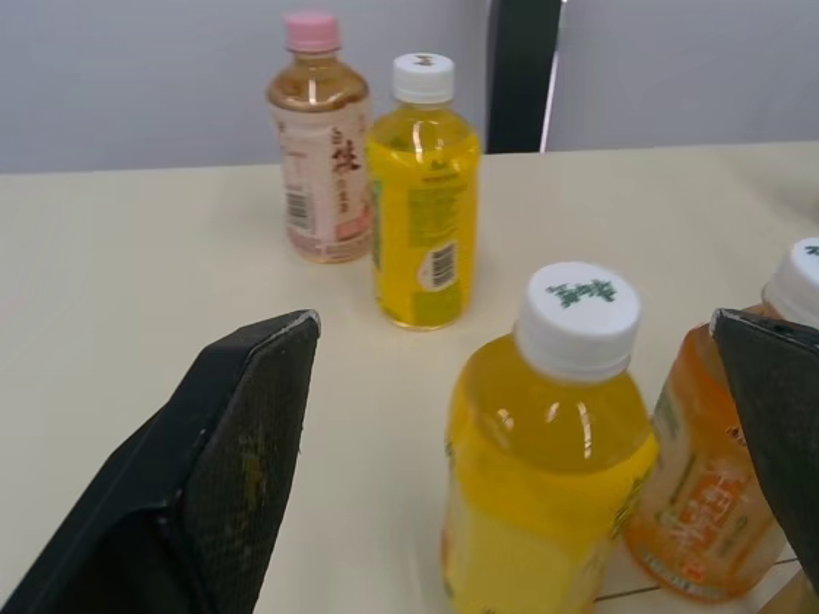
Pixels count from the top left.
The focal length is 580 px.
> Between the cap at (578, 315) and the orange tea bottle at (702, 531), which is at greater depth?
The orange tea bottle.
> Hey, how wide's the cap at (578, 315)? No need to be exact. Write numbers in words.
Twenty-eight millimetres.
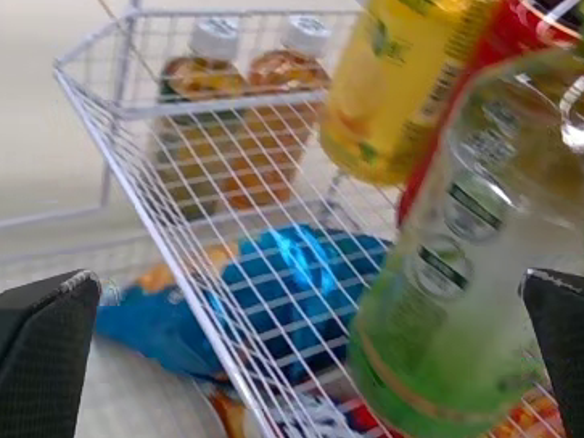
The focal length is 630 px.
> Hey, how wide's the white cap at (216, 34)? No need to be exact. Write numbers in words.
Twenty-seven millimetres.
